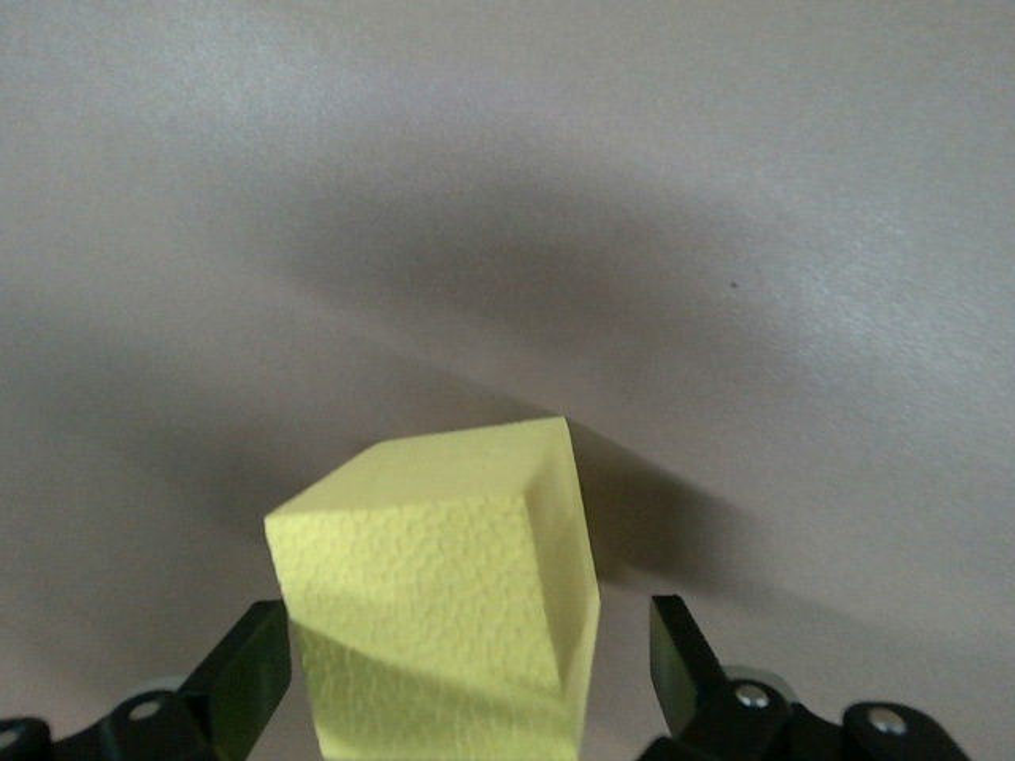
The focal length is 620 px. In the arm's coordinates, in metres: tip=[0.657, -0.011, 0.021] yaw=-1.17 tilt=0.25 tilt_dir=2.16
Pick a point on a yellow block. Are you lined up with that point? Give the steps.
Yellow block: at (436, 619)
Where the gripper would land: (471, 606)
Offset right in the image ≈ 0.005 m (measured parallel to the ground, though from here the point appears left of the landing spot)
Offset up in the image ≈ 0.020 m (measured parallel to the ground, though from here the point appears below the landing spot)
Image right, in the arm's axes = (cos(yaw), sin(yaw)) = (cos(-1.17), sin(-1.17)) = (0.390, -0.921)
Image up, in the arm's axes = (-sin(yaw), cos(yaw)) = (0.921, 0.390)
Move = offset right × image right + offset up × image up = 0.005 × (0.390, -0.921) + 0.020 × (0.921, 0.390) = (0.020, 0.003) m
Goal = tip + move = (0.657, -0.011) + (0.020, 0.003) = (0.677, -0.008) m
Distance to move = √(0.020² + 0.003²) = 0.02022 m
Lined up (within 0.02 m)? 0.02022 ≥ 0.02, so no
